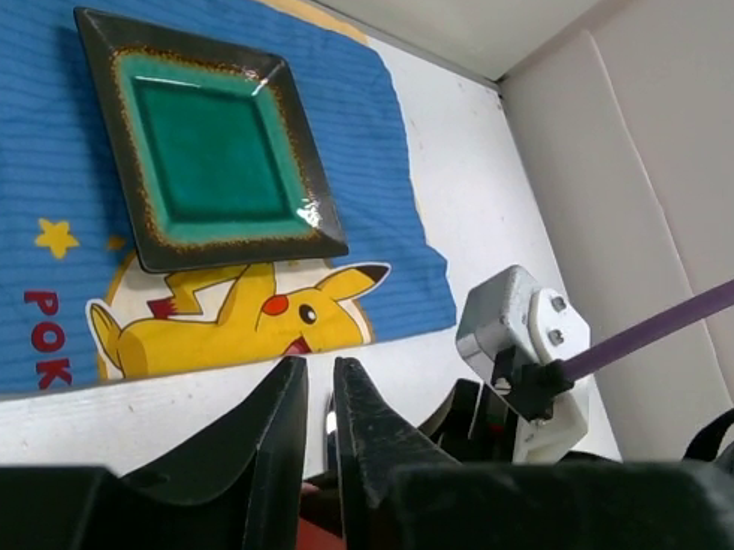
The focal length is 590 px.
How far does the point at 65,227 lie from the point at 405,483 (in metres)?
0.398

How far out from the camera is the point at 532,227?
882 mm

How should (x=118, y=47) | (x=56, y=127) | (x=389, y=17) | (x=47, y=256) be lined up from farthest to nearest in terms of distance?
(x=389, y=17) → (x=118, y=47) → (x=56, y=127) → (x=47, y=256)

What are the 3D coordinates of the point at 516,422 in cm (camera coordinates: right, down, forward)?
(6.0, 5.9, 23.4)

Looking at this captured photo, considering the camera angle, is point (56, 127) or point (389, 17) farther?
point (389, 17)

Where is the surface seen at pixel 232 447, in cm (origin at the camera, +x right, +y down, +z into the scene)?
(-2.0, 2.5, 8.4)

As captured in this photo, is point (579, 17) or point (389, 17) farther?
point (579, 17)

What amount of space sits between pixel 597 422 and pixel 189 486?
2.808 feet

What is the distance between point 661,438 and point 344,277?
57.3cm

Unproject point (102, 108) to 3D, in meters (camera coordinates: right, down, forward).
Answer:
(-0.187, -0.117, 0.408)

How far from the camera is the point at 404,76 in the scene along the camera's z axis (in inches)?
30.35

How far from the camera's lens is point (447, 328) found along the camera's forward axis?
2.085ft

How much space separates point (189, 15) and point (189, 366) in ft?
1.038

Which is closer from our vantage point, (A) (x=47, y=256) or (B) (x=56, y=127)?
(A) (x=47, y=256)

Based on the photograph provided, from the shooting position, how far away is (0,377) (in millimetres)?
315

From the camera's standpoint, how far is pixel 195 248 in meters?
0.428

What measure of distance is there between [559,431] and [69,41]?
0.427 m

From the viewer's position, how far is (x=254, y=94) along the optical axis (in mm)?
535

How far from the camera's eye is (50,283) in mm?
356

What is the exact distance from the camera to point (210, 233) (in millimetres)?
445

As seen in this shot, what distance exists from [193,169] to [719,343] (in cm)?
71.2

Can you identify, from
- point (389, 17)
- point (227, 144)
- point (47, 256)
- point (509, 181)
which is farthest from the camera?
point (509, 181)

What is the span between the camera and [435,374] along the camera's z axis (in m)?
0.601
